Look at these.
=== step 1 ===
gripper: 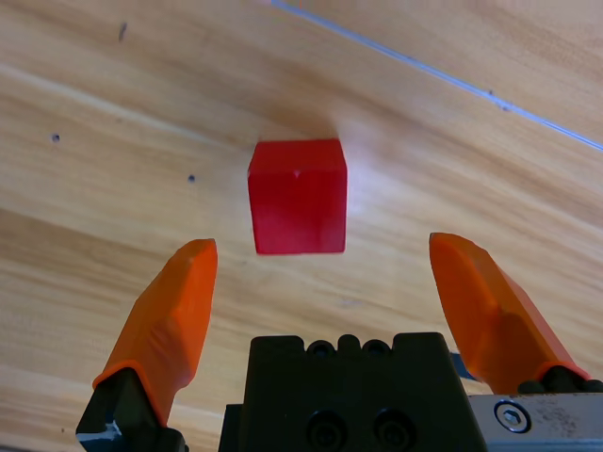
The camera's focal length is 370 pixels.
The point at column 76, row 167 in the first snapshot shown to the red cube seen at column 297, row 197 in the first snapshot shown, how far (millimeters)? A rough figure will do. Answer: 120 millimeters
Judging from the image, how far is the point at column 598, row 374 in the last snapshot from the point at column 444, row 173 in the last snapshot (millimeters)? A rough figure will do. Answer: 215 millimeters
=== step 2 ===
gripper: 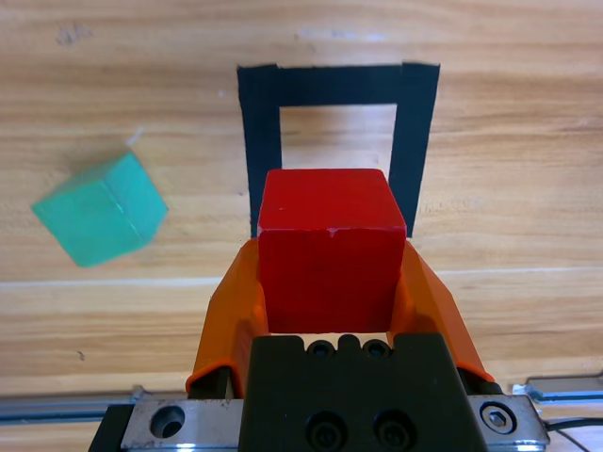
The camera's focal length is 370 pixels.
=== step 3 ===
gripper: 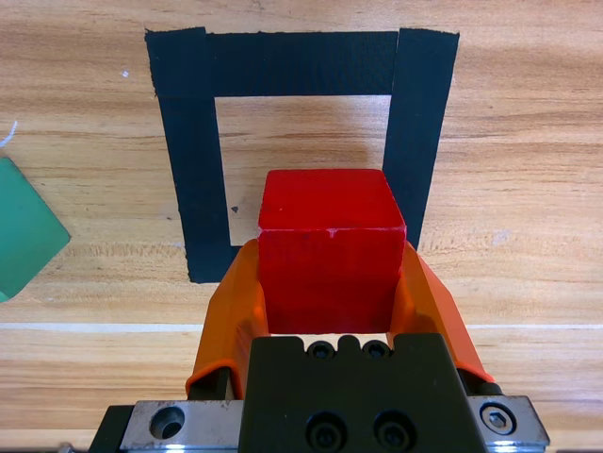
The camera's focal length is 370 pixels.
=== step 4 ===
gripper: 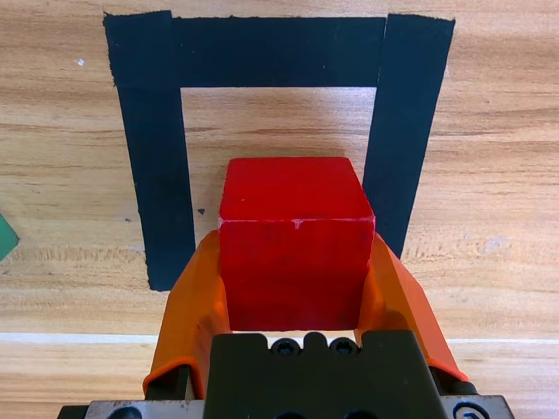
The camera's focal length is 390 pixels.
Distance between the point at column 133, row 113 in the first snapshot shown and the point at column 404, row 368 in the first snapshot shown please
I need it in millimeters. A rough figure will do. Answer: 163 millimeters
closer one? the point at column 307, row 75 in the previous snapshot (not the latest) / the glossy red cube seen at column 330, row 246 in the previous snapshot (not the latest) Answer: the glossy red cube seen at column 330, row 246 in the previous snapshot (not the latest)
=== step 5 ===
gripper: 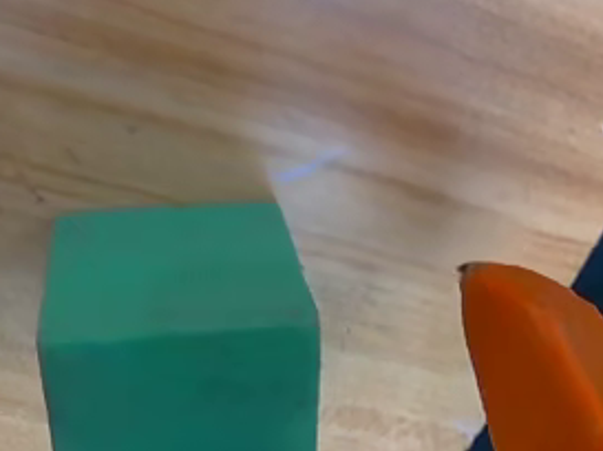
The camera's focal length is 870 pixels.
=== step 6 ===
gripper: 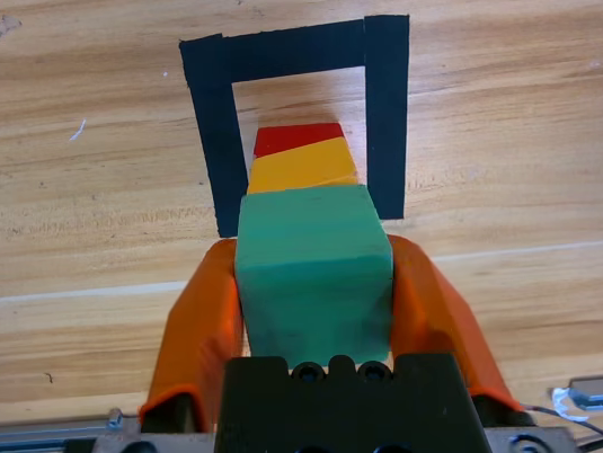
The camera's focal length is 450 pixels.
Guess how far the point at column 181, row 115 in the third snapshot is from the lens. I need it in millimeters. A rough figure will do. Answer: 134 millimeters
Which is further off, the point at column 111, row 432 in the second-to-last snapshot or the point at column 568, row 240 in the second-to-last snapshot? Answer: the point at column 568, row 240 in the second-to-last snapshot
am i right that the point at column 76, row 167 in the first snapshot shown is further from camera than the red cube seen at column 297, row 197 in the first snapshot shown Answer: yes
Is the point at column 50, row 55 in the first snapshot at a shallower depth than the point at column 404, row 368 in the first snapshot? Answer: no
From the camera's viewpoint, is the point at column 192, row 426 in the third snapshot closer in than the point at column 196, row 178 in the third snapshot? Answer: yes
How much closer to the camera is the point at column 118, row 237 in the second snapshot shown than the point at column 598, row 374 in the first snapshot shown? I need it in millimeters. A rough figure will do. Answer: 87 millimeters
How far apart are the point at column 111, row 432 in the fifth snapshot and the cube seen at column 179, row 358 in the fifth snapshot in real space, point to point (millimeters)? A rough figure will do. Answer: 16 millimeters
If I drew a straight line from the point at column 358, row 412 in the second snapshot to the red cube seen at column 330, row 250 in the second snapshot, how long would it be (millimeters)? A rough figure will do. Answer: 48 millimeters
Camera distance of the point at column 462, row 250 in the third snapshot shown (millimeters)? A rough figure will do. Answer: 163 millimeters
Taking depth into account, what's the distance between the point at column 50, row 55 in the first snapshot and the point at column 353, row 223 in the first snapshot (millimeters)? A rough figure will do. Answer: 162 millimeters
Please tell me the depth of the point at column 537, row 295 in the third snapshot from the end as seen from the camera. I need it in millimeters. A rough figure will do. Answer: 169 millimeters
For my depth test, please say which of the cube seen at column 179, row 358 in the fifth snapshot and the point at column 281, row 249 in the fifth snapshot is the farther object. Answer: the point at column 281, row 249 in the fifth snapshot
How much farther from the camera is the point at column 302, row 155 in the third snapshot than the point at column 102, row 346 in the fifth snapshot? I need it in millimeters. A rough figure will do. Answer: 24 millimeters
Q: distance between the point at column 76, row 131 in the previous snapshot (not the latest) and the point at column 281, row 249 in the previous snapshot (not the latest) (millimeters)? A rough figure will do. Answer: 40 millimeters
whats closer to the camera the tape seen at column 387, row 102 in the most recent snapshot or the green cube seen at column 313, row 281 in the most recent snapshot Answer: the green cube
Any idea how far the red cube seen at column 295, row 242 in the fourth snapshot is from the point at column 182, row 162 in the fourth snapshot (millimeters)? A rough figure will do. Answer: 56 millimeters
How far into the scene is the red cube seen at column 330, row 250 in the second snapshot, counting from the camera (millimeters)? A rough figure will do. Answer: 105 millimeters
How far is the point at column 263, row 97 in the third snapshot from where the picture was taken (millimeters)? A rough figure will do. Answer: 130 millimeters
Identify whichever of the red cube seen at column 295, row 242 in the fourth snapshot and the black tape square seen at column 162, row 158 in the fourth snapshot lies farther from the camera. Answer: the black tape square
